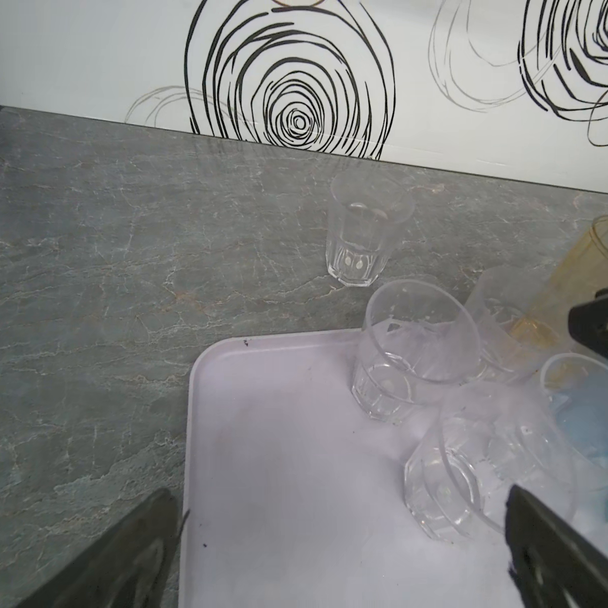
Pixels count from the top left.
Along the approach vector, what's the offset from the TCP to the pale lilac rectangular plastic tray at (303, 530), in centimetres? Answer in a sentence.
The approach depth from the fingertips to the pale lilac rectangular plastic tray at (303, 530) is about 8 centimetres.
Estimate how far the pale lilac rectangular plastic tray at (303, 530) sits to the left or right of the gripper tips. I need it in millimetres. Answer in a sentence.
Relative to the jaws, the side-to-side position of the pale lilac rectangular plastic tray at (303, 530) is 25 millimetres to the left.
